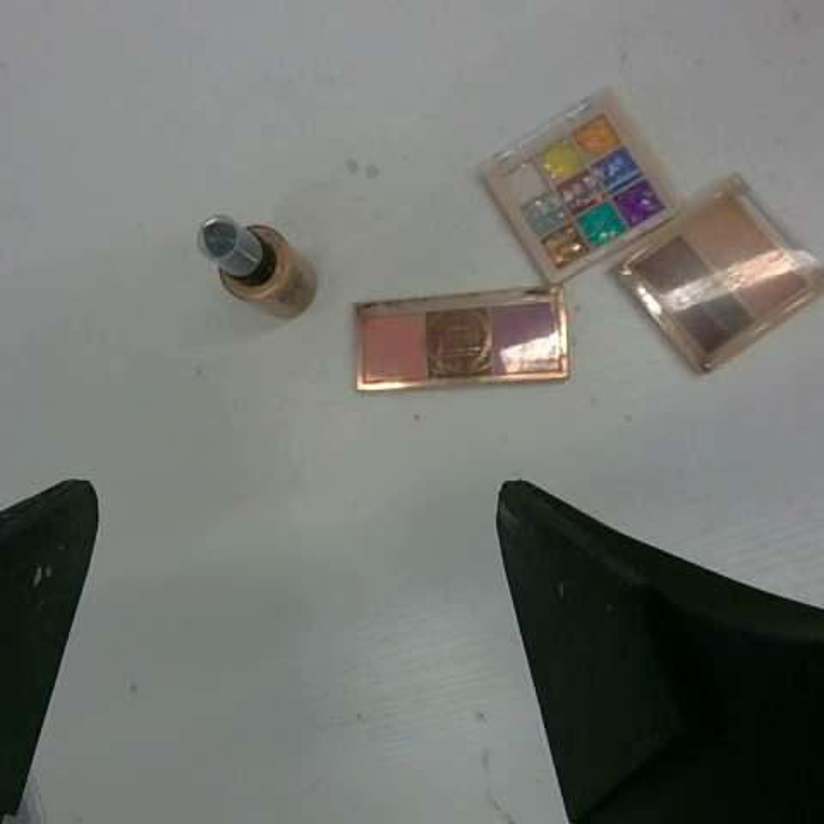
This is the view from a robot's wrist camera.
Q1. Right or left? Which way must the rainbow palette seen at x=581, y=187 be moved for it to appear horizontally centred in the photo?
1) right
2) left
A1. 2

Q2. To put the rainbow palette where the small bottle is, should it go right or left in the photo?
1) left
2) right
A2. 1

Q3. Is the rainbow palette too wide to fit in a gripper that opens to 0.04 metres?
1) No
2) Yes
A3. 2

